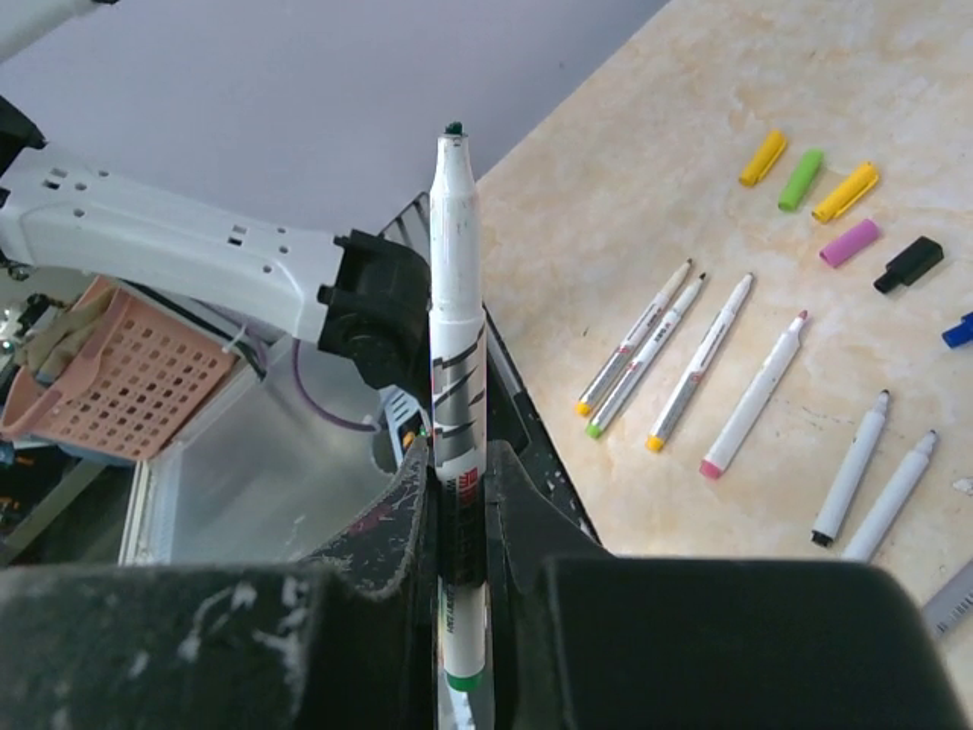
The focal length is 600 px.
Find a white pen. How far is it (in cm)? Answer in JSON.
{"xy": [721, 326], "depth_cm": 36.9}
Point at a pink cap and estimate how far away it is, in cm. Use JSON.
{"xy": [862, 234], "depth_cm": 34.0}
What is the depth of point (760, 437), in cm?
32.9
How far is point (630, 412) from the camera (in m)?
0.391
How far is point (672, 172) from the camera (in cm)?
47.2
